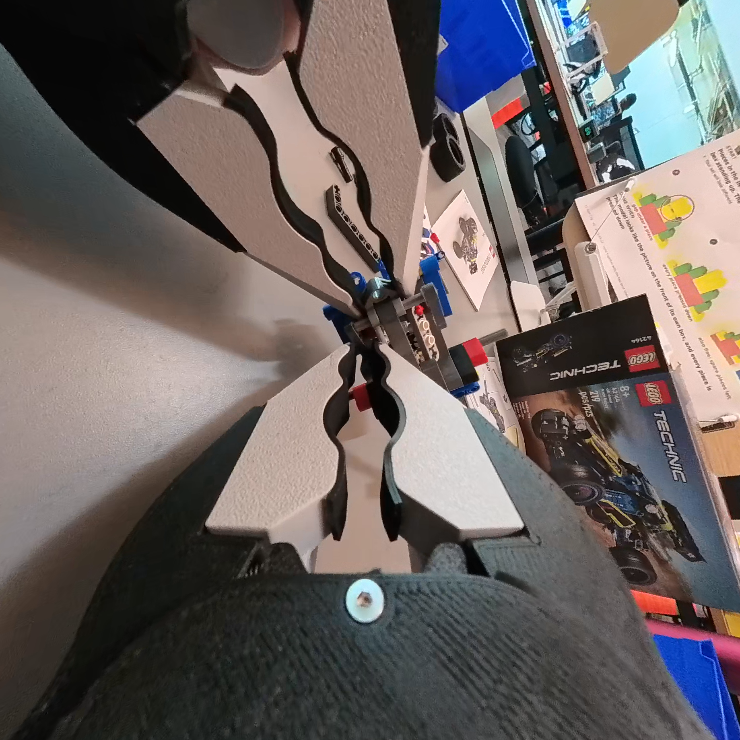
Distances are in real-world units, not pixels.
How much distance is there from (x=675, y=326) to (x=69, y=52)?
1.599ft

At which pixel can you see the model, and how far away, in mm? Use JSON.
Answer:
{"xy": [400, 323], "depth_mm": 149}

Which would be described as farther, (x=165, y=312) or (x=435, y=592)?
(x=165, y=312)

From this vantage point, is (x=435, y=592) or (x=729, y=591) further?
(x=729, y=591)

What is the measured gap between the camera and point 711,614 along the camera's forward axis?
1.308m

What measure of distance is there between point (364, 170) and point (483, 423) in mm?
82

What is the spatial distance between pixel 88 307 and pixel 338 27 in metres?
0.118

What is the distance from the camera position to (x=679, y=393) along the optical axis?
0.882ft

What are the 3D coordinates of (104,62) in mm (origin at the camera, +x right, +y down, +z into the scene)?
(-59, -68, 73)

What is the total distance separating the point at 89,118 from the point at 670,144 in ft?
21.077

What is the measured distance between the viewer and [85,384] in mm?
112

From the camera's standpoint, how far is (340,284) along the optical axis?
0.128m

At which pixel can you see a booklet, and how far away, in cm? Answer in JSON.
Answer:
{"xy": [467, 248], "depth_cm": 38.7}

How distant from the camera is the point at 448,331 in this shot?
313 mm

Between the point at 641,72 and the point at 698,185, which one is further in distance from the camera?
the point at 641,72

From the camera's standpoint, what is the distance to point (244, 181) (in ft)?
0.311

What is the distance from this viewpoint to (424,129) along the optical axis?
0.306 ft

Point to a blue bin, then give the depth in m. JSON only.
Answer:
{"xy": [480, 43], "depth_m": 0.373}

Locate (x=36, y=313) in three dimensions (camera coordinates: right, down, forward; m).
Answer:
(-0.111, -0.019, 0.107)

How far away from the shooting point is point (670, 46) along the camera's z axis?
168.62 inches
